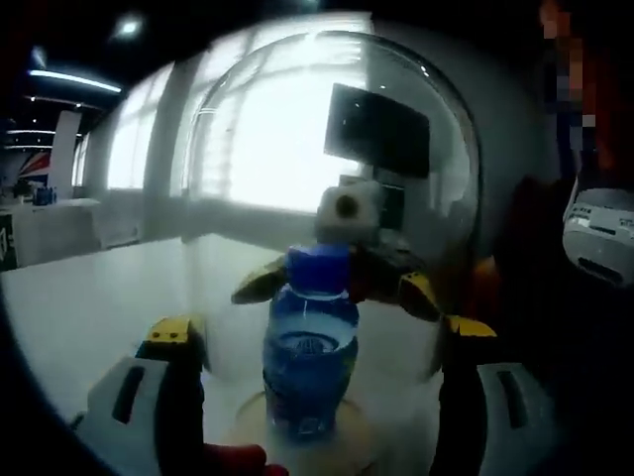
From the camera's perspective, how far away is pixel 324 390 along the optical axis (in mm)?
103

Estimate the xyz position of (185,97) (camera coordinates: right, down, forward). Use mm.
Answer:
(-1431, -1404, 1484)

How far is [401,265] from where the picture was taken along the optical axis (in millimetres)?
182

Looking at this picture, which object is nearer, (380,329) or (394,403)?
(394,403)

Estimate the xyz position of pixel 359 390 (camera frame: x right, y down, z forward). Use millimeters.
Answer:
(52, 231, 243)

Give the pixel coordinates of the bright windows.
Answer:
[266,138]

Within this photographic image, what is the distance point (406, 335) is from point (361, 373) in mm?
155

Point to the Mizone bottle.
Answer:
(309,348)

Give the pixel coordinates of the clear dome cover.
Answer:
[328,199]

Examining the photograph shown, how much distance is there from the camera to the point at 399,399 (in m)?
0.218

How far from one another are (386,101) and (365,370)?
41.73 inches

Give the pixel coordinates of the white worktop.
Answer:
[88, 307]

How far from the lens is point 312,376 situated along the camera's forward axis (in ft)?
0.333

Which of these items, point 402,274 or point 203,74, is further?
point 203,74

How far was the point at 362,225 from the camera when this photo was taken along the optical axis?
0.224m

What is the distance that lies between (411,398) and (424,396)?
0.074ft

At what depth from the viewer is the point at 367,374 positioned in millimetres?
277

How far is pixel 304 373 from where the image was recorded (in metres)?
0.102

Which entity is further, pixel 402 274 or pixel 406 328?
pixel 406 328

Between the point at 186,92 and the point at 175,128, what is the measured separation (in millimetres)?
417

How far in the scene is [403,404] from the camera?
207 millimetres
